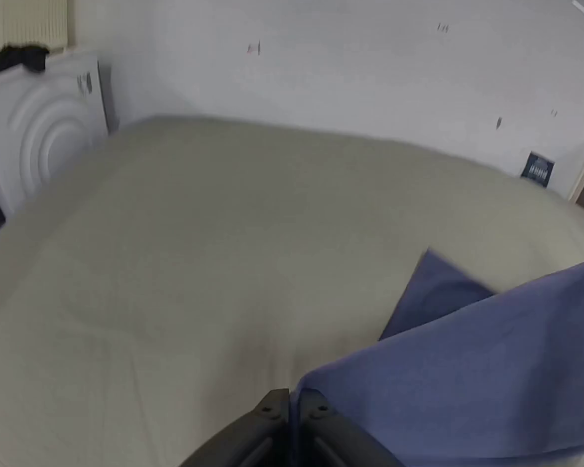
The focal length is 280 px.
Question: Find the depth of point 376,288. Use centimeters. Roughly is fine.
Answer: 37 centimeters.

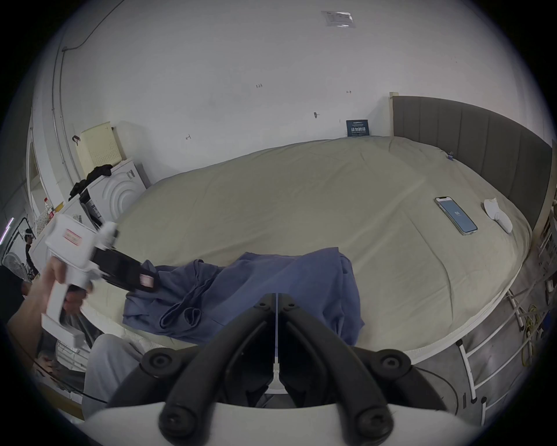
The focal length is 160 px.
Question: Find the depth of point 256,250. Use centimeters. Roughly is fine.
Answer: 32 centimeters.

